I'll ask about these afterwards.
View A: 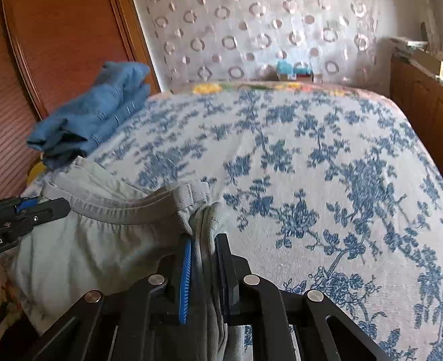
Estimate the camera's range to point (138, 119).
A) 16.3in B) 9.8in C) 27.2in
A
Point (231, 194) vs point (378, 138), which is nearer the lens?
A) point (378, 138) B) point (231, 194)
B
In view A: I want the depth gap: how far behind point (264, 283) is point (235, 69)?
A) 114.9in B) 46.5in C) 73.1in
C
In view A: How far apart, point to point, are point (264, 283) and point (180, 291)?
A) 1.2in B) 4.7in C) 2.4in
A
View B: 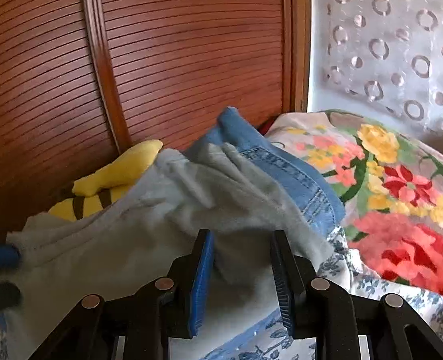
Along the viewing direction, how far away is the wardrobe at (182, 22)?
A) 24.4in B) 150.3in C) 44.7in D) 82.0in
A
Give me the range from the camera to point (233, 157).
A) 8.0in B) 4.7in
A
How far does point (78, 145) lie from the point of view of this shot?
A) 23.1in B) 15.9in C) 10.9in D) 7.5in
A
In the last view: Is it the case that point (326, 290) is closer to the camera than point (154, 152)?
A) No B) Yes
B
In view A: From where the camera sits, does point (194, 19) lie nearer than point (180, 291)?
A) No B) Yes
A
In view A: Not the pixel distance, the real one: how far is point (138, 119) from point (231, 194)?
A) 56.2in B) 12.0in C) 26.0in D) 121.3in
B
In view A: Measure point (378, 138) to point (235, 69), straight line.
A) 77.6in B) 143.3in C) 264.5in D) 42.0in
A
